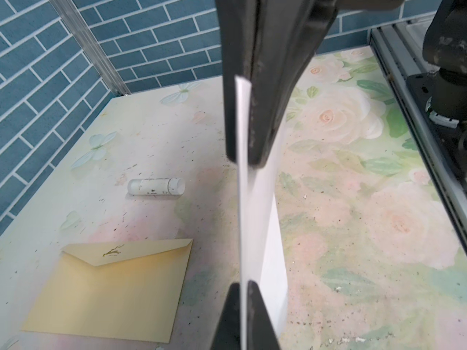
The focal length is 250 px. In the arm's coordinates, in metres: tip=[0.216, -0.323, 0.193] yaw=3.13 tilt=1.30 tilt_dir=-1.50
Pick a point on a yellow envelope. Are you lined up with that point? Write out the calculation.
Yellow envelope: at (112, 286)
Where the gripper would land if it went straight down: below the image
Offset right in the image ≈ -0.229 m
Offset up in the image ≈ 0.094 m
Image right, in the arm's axes = (cos(yaw), sin(yaw)) = (cos(3.13), sin(3.13)) = (-1.000, 0.012)
Image up, in the arm's axes = (-sin(yaw), cos(yaw)) = (-0.012, -1.000)
Move = offset right × image right + offset up × image up = -0.229 × (-1.000, 0.012) + 0.094 × (-0.012, -1.000) = (0.228, -0.097) m
Target = tip + move = (0.216, -0.323) + (0.228, -0.097) = (0.444, -0.420) m
Distance to move = √(0.228² + (-0.097)²) = 0.248 m
Lined up (within 0.02 m)? 0.248 ≥ 0.02, so no
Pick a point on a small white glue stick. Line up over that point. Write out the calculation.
Small white glue stick: at (156, 187)
Where the gripper would land if it went straight down: below the image
Offset right in the image ≈ -0.186 m
Offset up in the image ≈ 0.223 m
Image right, in the arm's axes = (cos(yaw), sin(yaw)) = (cos(3.13), sin(3.13)) = (-1.000, 0.012)
Image up, in the arm's axes = (-sin(yaw), cos(yaw)) = (-0.012, -1.000)
Move = offset right × image right + offset up × image up = -0.186 × (-1.000, 0.012) + 0.223 × (-0.012, -1.000) = (0.183, -0.225) m
Target = tip + move = (0.216, -0.323) + (0.183, -0.225) = (0.399, -0.548) m
Distance to move = √(0.183² + (-0.225)²) = 0.290 m
Already lined up (within 0.02 m)? 0.290 ≥ 0.02, so no
